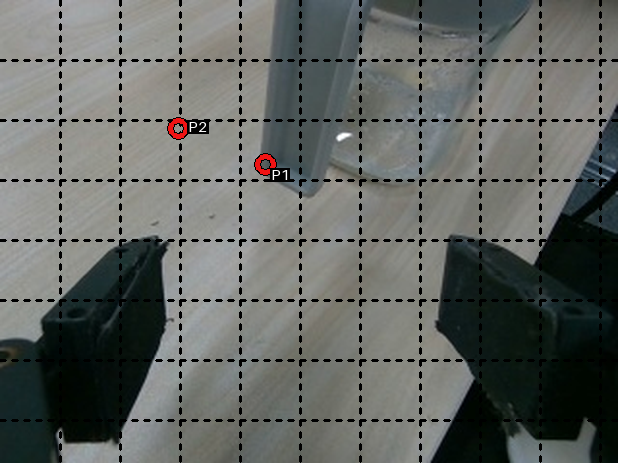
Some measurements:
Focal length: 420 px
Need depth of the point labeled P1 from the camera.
5.4 inches
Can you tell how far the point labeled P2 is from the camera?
7.1 inches
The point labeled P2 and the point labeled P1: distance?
2.6 inches
